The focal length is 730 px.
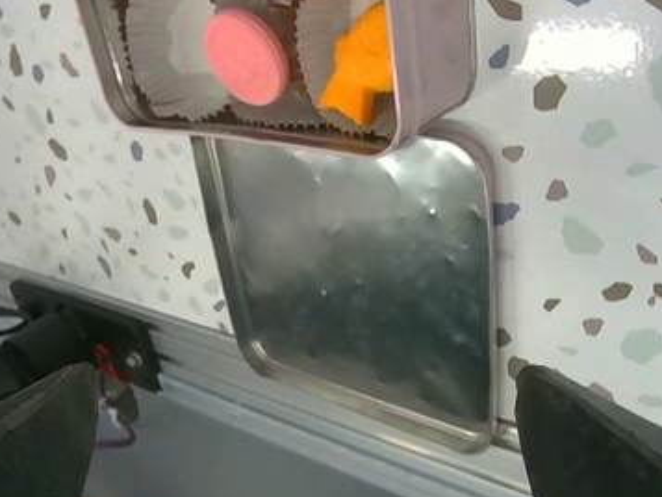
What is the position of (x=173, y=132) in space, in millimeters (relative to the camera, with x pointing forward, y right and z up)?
(354, -76, 56)

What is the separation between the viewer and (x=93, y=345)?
0.632 meters

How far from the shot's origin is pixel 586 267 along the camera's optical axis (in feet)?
1.051

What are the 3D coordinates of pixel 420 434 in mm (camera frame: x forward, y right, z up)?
(424, 52, -109)

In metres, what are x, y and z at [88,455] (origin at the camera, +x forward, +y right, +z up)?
(0.141, -0.048, -0.041)

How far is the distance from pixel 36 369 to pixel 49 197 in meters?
0.142

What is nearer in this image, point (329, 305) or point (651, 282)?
point (651, 282)

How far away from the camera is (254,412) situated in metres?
0.539

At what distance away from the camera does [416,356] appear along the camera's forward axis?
0.406 meters

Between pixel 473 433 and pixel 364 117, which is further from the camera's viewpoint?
pixel 473 433

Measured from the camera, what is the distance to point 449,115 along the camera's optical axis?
1.071 ft

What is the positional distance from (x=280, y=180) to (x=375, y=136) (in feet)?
0.358

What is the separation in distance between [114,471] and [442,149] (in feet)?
1.989

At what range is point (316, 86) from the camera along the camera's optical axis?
0.324m

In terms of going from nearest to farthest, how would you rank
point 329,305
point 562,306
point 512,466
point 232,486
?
point 562,306, point 512,466, point 329,305, point 232,486

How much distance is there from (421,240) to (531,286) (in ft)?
0.190

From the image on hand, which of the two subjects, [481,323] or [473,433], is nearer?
[481,323]

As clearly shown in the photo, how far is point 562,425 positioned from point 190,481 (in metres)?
0.608

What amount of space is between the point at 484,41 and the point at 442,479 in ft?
0.872

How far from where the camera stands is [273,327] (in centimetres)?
47.5

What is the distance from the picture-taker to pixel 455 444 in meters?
0.411

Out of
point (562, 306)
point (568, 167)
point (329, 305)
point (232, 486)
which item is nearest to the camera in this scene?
point (568, 167)

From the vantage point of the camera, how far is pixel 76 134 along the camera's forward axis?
51.6 centimetres
